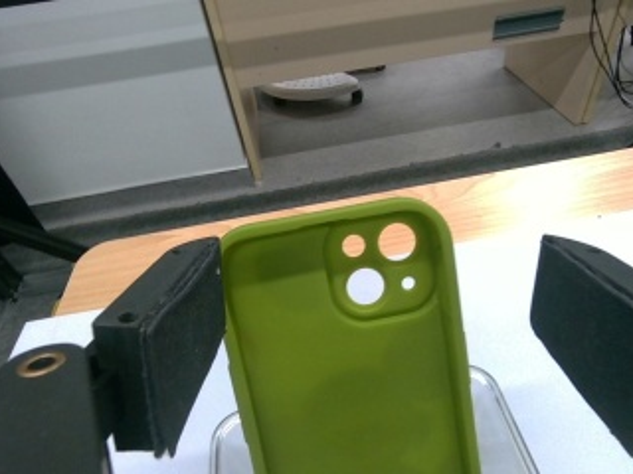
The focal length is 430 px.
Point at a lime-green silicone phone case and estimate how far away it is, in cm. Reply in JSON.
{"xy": [351, 366], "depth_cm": 14.4}
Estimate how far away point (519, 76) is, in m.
1.827
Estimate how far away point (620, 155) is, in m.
0.390
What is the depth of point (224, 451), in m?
0.213
